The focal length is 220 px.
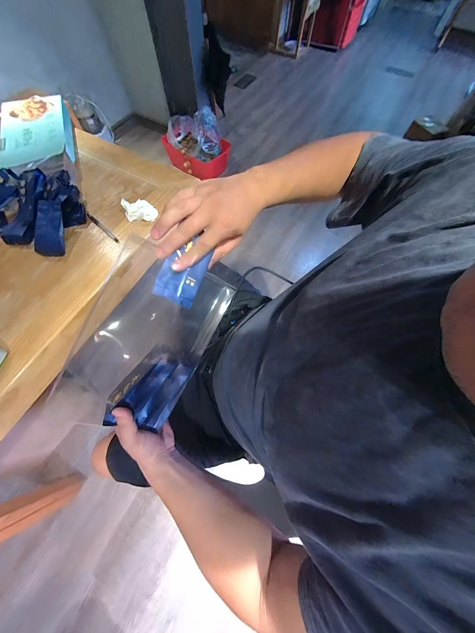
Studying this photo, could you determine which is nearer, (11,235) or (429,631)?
(429,631)

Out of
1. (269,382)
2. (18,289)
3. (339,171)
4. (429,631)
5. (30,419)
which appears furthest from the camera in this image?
(30,419)

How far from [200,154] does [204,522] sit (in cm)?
215.6

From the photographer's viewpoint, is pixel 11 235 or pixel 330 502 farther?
pixel 11 235

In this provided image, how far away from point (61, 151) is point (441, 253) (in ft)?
3.073

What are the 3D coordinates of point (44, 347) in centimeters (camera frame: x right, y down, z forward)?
(-41.7, 6.6, 46.6)

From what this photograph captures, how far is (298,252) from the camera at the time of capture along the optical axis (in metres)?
1.496

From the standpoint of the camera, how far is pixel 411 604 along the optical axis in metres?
0.127

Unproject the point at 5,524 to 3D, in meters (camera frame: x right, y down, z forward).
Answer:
(-0.646, 0.580, 0.602)

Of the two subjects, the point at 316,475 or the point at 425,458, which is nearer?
the point at 425,458

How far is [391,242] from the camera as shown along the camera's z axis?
22.6 centimetres

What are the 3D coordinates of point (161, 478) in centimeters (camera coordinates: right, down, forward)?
(-11.8, 25.2, 33.6)

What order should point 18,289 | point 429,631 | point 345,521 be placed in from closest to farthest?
point 429,631
point 345,521
point 18,289

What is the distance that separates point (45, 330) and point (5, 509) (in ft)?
1.904

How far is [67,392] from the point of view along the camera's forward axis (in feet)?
3.212

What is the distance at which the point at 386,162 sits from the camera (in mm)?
296

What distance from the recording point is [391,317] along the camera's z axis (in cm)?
17.5

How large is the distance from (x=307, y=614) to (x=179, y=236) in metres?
0.400

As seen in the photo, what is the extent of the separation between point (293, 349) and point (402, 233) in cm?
17.1

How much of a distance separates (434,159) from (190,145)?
1.995m

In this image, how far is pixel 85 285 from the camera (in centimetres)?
52.0

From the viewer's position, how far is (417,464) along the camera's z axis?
13.6cm

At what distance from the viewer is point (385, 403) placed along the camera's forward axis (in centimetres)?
15.8
